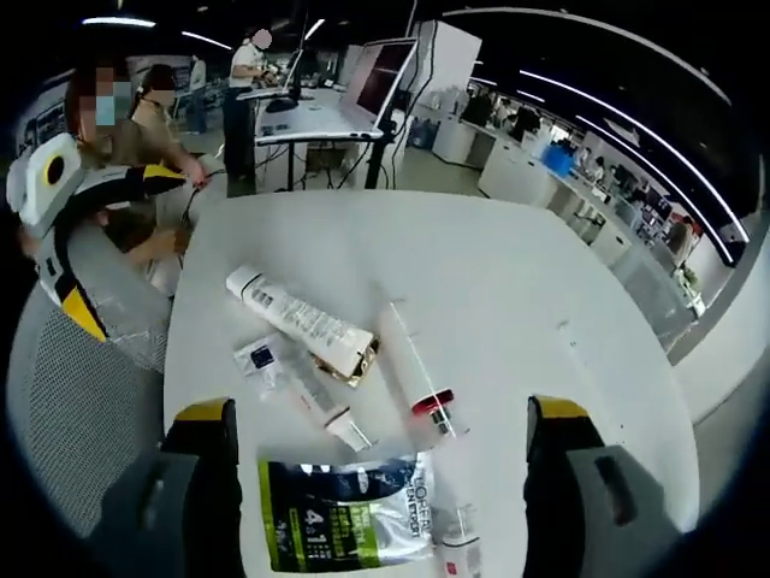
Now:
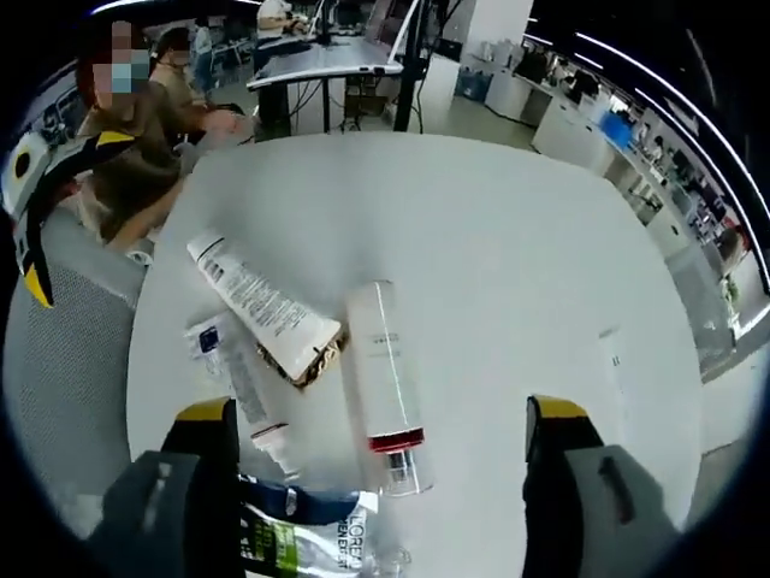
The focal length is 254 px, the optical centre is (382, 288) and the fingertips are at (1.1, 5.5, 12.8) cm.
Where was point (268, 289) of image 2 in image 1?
[316, 311]
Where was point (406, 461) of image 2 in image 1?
[445, 414]
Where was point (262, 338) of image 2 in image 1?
[316, 349]
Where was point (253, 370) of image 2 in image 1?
[318, 370]
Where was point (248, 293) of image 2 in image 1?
[298, 314]
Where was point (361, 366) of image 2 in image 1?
[395, 362]
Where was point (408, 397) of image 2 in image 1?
[433, 376]
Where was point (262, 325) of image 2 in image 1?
[315, 338]
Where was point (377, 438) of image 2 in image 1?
[418, 404]
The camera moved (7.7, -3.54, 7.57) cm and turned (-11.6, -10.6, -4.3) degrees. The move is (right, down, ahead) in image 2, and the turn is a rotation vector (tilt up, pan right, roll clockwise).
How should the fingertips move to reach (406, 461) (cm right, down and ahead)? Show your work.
Same point in image 1: (445, 414)
Lens distortion: too large to triangulate
Estimated depth ≈ 14.4 cm
Right of the camera ≈ 1.6 cm
Down from the camera ≈ 11.8 cm
From the fingertips = (right, down, depth) - fingertips = (1.6, 11.8, 14.4) - (1.1, 5.5, 12.8) = (0.5, 6.3, 1.6) cm
Would closing now pinch that exact spot? no
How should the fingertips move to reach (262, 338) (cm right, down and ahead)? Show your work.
Same point in image 1: (316, 349)
Lens distortion: too large to triangulate
Estimated depth ≈ 19.0 cm
Right of the camera ≈ -9.8 cm
Down from the camera ≈ 4.1 cm
From the fingertips = (right, down, depth) - fingertips = (-9.8, 4.1, 19.0) - (1.1, 5.5, 12.8) = (-10.9, -1.4, 6.2) cm
Would closing now pinch that exact spot? no
